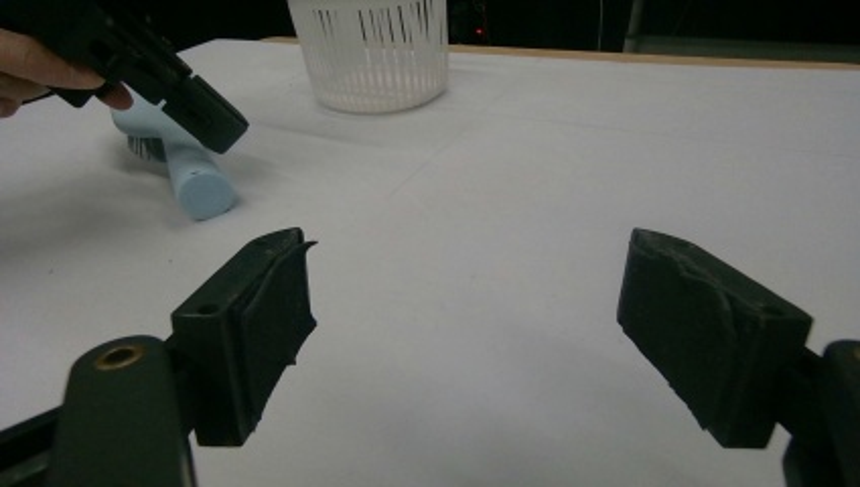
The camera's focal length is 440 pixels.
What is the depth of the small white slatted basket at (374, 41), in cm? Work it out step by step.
True span: about 11.6 cm
Edges: (305, 56), (447, 56)
Apparent span = 447 - 305 = 142 px
Depth = focal length * true span / apparent span = 440 * 11.6 / 142 = 35.9 cm
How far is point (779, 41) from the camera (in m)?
1.248
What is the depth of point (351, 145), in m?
0.327
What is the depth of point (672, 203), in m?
0.233
